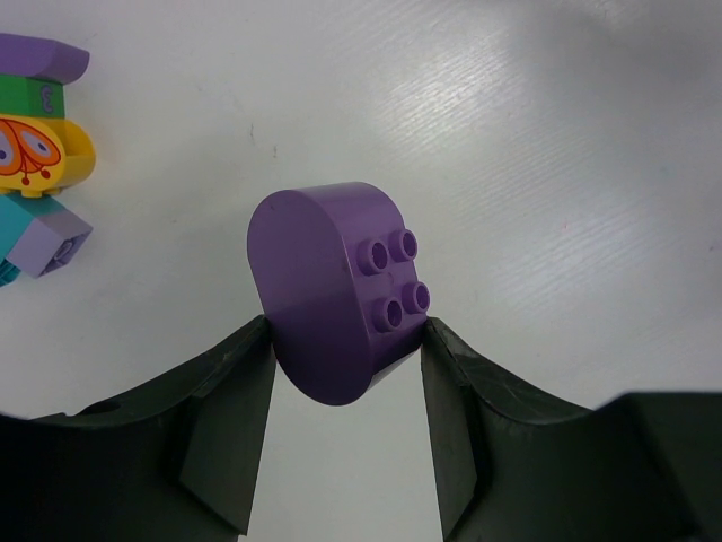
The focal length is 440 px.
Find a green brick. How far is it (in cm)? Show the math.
Pixel: (26, 96)
Endpoints: (30, 115), (33, 79)
Span in the image = sqrt((33 - 30)^2 + (115 - 79)^2) = 36 px
Physical span ≈ 1.8 cm
Depth = focal length * physical span / span in the image = 440 * 1.8 / 36 = 22.0 cm
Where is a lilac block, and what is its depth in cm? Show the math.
Pixel: (332, 248)
Endpoints: (315, 189), (371, 385)
Span in the image = sqrt((371 - 315)^2 + (385 - 189)^2) = 204 px
Physical span ≈ 5.5 cm
Depth = focal length * physical span / span in the image = 440 * 5.5 / 204 = 11.9 cm
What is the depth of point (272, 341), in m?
0.14
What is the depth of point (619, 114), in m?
0.27
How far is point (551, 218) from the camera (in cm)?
28.7
